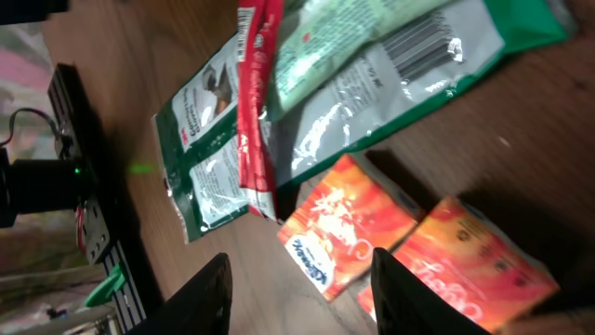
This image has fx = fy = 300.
Relative to my fingertips, how far to the side is the red packet at (x=257, y=158)? Answer: Left by 2.5 centimeters
fingertips to the red packet at (x=257, y=158), forward component along the tool axis only? Answer: 10.6 centimeters
